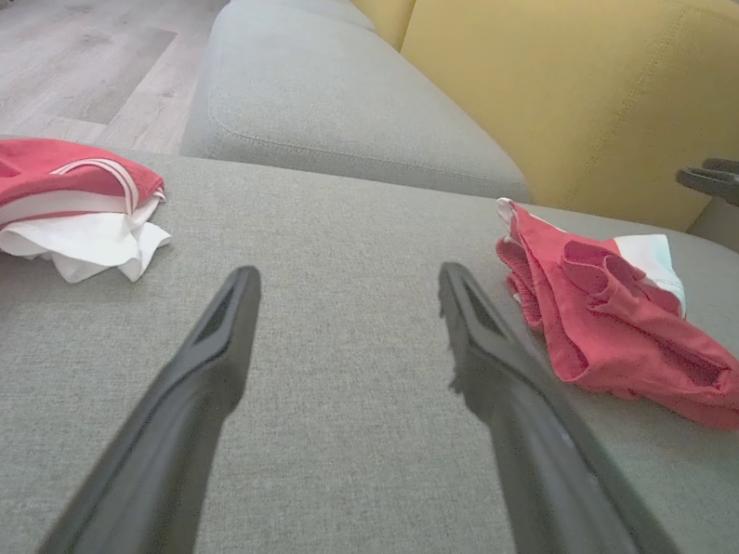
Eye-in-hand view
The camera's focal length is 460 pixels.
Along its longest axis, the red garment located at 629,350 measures 18.8 cm.
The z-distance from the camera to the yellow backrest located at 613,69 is 69.9 cm.
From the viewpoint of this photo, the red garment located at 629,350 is 27.4 cm away.
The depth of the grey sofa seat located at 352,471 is 21.8 cm.
